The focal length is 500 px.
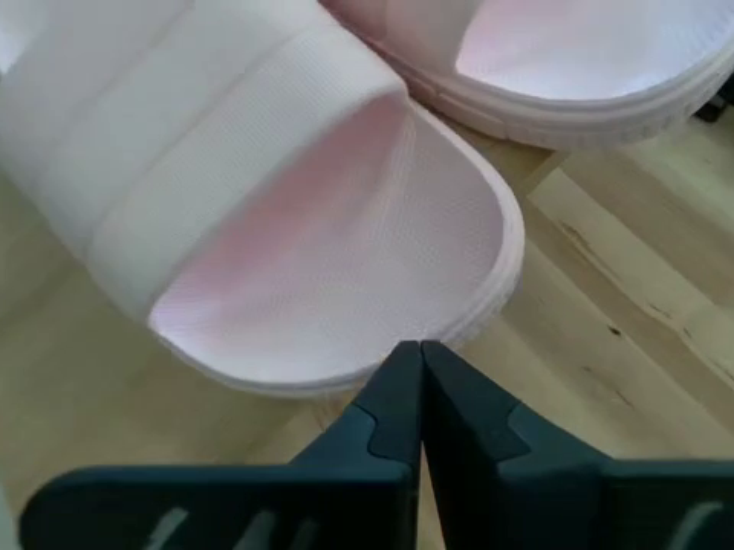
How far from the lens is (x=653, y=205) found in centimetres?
28.1

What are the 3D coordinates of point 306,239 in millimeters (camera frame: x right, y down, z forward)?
(-16, -10, 133)

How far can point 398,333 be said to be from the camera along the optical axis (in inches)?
4.81

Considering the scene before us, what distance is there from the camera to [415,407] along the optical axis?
0.073 metres

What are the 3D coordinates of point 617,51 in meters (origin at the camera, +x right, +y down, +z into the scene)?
(0.065, -0.058, 0.126)

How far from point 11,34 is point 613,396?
30.7 centimetres

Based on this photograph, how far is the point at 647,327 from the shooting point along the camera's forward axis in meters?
0.262

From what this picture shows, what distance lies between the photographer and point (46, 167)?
127 mm

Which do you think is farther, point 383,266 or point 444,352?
point 383,266

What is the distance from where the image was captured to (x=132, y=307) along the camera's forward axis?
12.4 cm

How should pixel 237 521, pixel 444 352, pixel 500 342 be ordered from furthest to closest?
pixel 500 342 > pixel 444 352 > pixel 237 521

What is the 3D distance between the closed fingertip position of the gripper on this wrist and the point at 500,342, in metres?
0.181

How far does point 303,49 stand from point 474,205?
5.5 cm

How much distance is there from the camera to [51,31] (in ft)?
0.412

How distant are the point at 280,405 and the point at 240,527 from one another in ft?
0.392

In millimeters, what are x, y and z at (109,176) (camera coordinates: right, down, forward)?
(-63, -24, 121)

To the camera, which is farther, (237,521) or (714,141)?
(714,141)

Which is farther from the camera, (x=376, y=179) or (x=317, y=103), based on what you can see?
(x=376, y=179)

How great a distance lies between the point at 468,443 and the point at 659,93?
3.94 inches

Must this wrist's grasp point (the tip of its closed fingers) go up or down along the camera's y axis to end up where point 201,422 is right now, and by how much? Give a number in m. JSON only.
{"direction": "down", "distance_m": 0.028}

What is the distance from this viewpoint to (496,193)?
0.394ft

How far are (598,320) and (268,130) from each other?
224mm

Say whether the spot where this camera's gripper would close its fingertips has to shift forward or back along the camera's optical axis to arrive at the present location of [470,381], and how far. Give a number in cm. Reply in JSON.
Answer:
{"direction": "back", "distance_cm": 2.6}

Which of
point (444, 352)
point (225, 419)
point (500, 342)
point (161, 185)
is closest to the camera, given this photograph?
point (444, 352)

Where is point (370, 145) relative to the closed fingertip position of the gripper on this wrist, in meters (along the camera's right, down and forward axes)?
(-0.012, -0.053, 0.022)

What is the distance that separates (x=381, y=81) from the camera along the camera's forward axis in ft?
0.385

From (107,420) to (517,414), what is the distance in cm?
14.3
